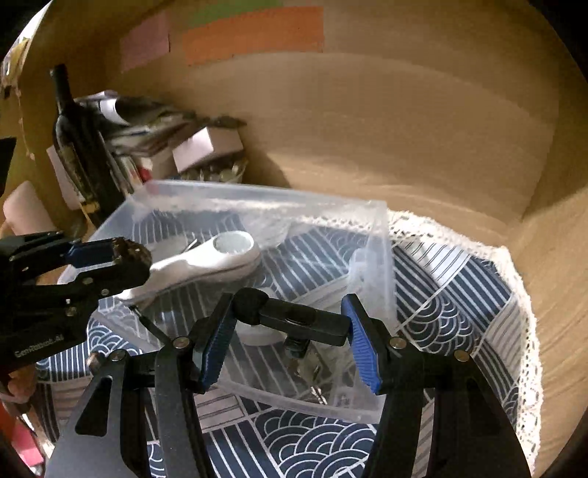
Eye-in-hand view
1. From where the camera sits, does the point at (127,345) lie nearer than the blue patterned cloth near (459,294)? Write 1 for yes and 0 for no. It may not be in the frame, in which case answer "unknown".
1
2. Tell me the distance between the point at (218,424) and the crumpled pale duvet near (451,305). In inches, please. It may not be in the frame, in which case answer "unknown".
unknown
